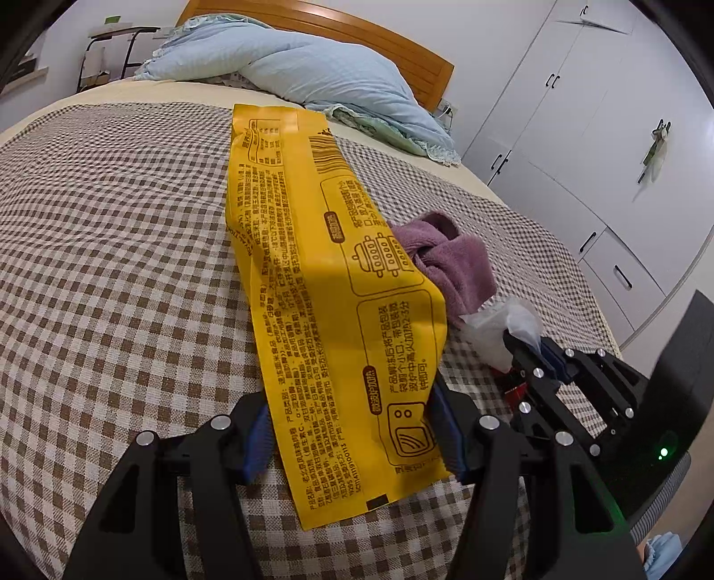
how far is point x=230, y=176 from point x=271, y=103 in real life 75.7 cm
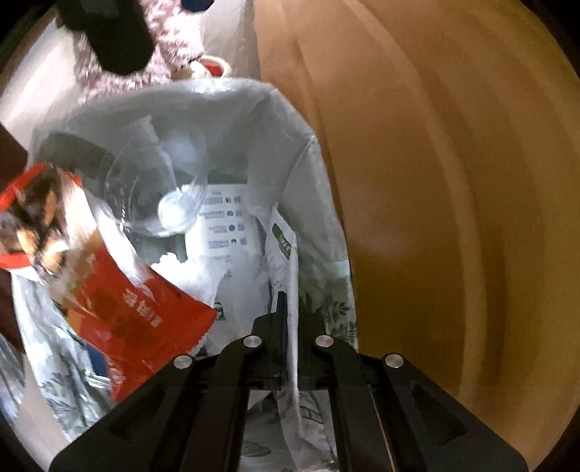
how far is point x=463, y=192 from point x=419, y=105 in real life 4.5 cm
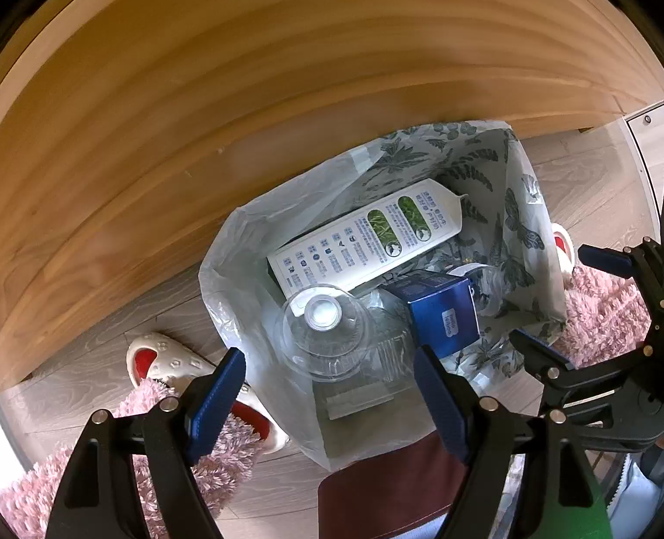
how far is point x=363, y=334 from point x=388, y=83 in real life 18.8 cm
